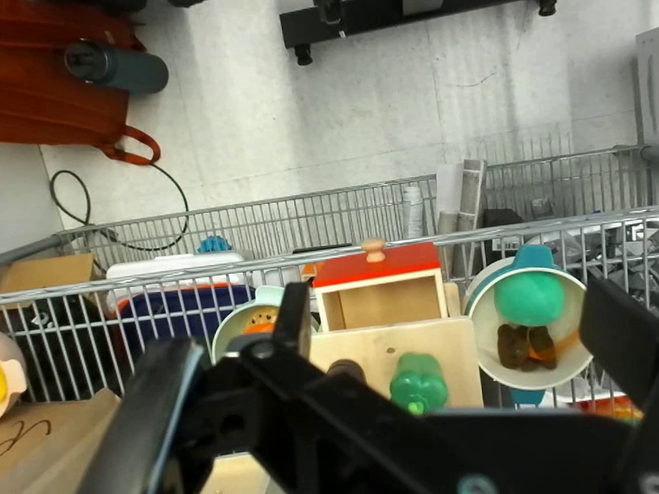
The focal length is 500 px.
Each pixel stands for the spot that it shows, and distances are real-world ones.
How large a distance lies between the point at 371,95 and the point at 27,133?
72.2 centimetres

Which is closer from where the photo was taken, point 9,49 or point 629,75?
point 9,49

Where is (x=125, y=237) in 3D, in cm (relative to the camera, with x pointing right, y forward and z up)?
(-52.6, 133.6, 2.4)

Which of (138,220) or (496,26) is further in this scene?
(138,220)

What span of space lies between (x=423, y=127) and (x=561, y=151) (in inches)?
13.00

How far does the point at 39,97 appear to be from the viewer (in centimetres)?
100.2

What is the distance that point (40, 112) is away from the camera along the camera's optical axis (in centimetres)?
101.6

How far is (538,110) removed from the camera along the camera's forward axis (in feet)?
3.748

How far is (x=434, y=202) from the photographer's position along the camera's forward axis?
1113 millimetres

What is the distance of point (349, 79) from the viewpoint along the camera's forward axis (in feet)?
3.887

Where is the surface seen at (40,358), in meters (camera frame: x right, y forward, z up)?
(-0.367, 0.665, -0.142)

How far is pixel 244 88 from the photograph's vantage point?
1225mm

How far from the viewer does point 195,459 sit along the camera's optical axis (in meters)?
0.110

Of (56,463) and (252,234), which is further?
(252,234)

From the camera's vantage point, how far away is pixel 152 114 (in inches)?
50.10

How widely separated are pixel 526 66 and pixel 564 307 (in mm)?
821

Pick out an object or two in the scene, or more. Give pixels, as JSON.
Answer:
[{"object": "bottle", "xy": [347, 369]}]

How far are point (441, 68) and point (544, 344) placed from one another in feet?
2.701
